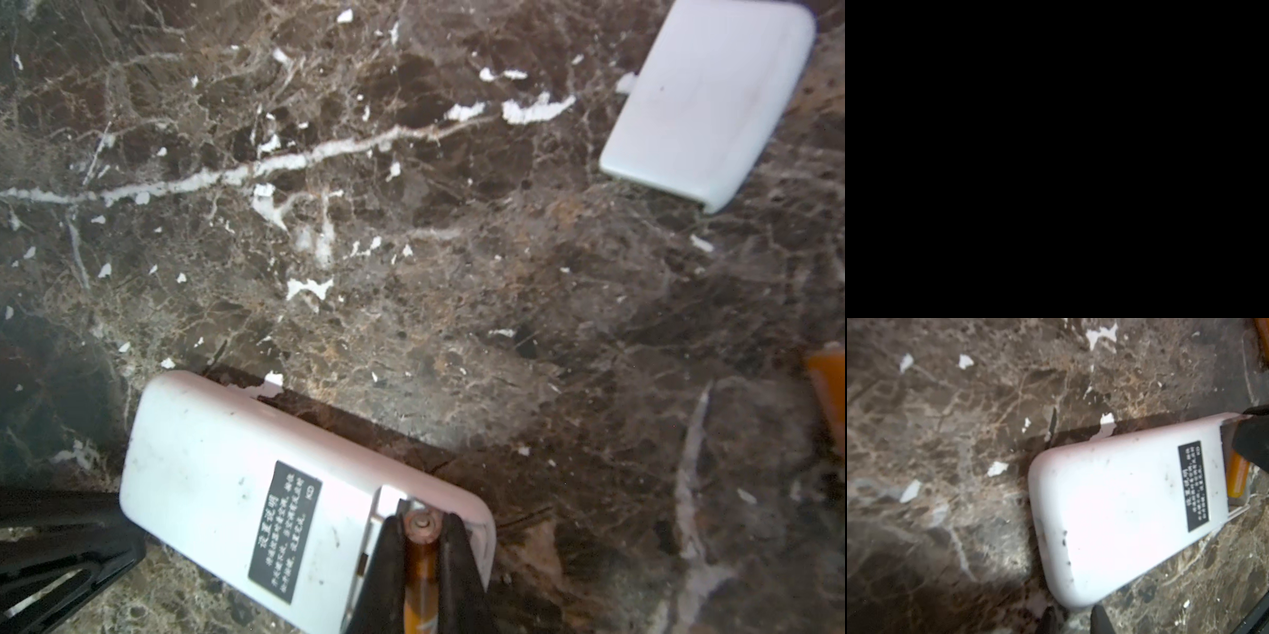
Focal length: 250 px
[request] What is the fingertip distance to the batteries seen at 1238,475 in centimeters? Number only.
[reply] 11.0
